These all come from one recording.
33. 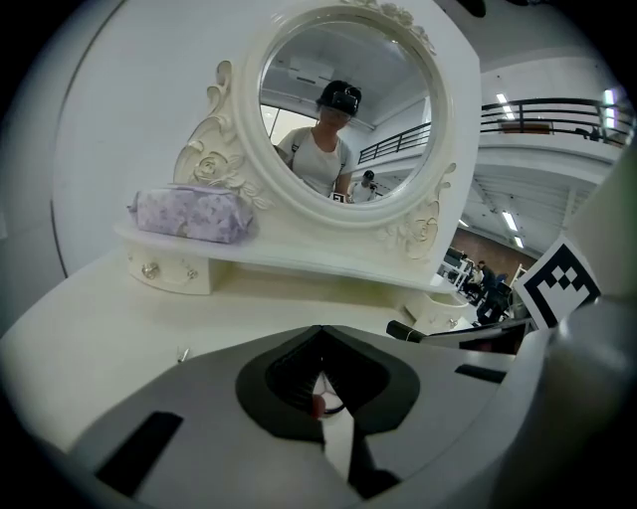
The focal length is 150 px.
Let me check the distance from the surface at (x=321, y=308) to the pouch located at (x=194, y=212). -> distance from the surface at (x=321, y=308) to the pouch located at (x=194, y=212) is roughly 24.8 cm
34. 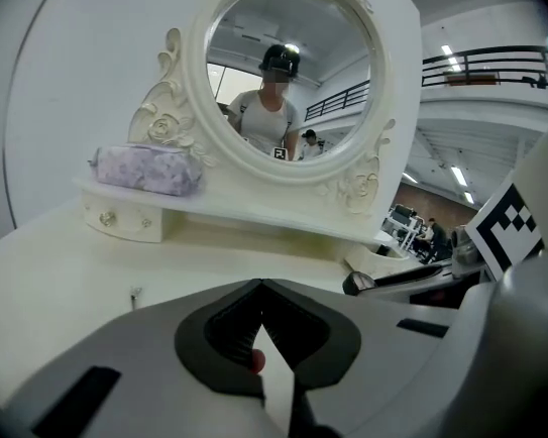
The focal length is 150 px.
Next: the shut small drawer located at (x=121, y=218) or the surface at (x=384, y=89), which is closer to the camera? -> Out of the shut small drawer located at (x=121, y=218) and the surface at (x=384, y=89), closest to the camera is the shut small drawer located at (x=121, y=218).
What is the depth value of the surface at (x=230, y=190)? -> The surface at (x=230, y=190) is at a depth of 32.4 cm.
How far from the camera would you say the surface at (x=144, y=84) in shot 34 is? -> The camera's distance to the surface at (x=144, y=84) in shot 34 comes out to 17.5 cm.
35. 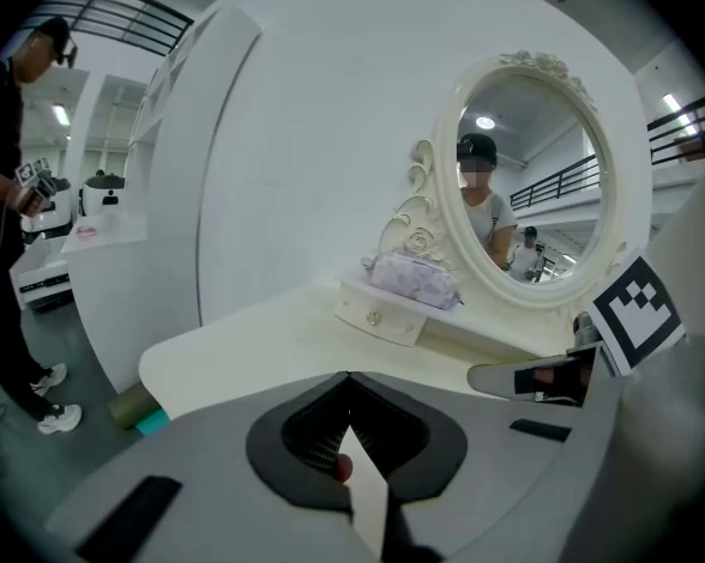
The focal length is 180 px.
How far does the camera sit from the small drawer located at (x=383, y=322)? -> From where the picture was taken, the small drawer located at (x=383, y=322) is about 31.9 cm away.
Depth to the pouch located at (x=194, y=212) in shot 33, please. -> The depth of the pouch located at (x=194, y=212) in shot 33 is 15.2 cm.
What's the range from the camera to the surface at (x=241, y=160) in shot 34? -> Along the camera's viewing axis, the surface at (x=241, y=160) in shot 34 is 29.0 cm out.
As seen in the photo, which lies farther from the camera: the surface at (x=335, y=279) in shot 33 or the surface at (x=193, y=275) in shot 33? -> Between the surface at (x=335, y=279) in shot 33 and the surface at (x=193, y=275) in shot 33, the greater distance from the camera belongs to the surface at (x=335, y=279) in shot 33.
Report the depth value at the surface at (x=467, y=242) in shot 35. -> The surface at (x=467, y=242) in shot 35 is at a depth of 33.8 cm.
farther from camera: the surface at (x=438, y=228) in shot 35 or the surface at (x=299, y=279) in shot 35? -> Between the surface at (x=299, y=279) in shot 35 and the surface at (x=438, y=228) in shot 35, the one that lies farther from the camera is the surface at (x=299, y=279) in shot 35.
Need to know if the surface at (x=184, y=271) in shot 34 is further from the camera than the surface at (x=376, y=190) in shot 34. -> no
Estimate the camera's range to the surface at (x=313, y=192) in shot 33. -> Relative to the camera, the surface at (x=313, y=192) in shot 33 sits at a depth of 27.3 cm.
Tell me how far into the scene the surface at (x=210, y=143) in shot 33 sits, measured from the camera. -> The distance between the lens and the surface at (x=210, y=143) in shot 33 is 20.0 cm.
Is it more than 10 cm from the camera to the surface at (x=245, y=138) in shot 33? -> yes
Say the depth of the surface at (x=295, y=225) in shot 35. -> The camera's distance to the surface at (x=295, y=225) in shot 35 comes out to 50.6 cm.
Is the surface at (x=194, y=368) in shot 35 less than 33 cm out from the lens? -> yes
